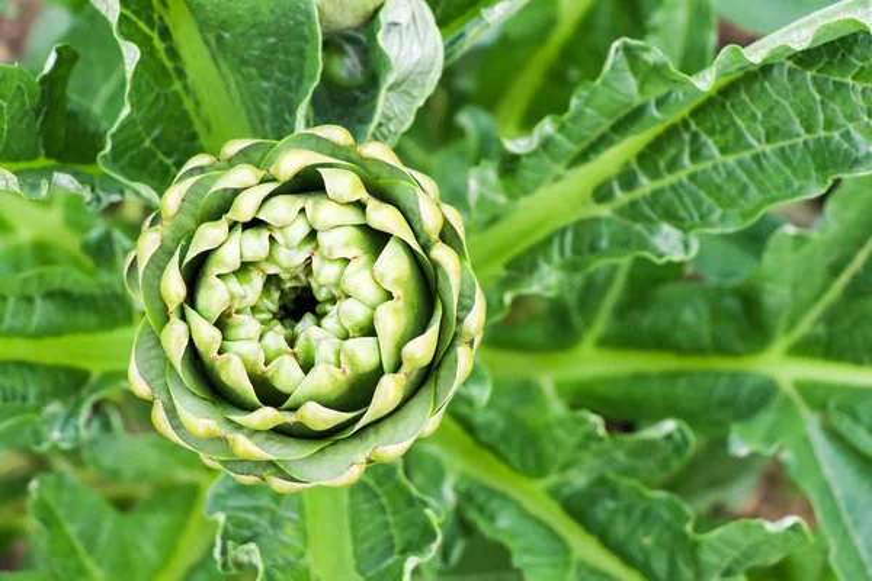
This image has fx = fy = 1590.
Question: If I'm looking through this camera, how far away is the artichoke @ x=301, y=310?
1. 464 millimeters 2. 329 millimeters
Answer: 1.

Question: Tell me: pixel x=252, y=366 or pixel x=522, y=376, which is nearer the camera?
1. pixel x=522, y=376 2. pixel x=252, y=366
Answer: 2.

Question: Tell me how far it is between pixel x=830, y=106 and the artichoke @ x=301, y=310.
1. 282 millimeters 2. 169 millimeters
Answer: 2.

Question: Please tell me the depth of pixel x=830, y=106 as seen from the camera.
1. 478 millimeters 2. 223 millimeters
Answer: 1.

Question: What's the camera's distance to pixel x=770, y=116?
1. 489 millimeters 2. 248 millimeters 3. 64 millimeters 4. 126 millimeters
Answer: 1.

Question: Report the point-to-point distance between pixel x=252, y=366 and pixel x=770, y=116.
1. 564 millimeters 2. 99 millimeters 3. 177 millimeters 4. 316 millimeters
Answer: 3.

